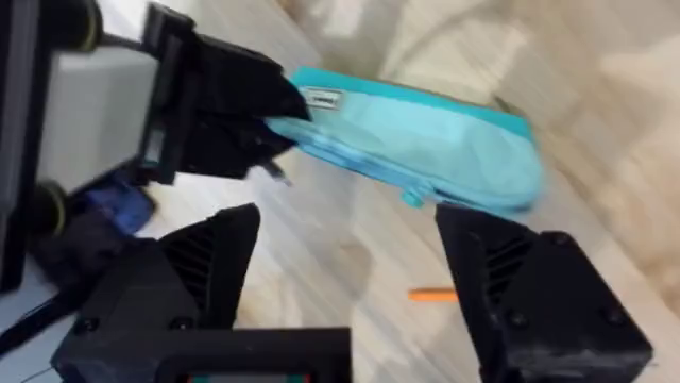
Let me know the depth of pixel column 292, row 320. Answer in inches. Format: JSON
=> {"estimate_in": 19.2}
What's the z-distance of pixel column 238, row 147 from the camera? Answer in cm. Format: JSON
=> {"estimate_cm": 26.9}
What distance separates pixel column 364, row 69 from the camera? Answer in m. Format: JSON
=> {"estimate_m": 0.345}
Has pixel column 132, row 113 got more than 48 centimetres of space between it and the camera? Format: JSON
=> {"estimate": false}
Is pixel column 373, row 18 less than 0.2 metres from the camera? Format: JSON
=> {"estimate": false}
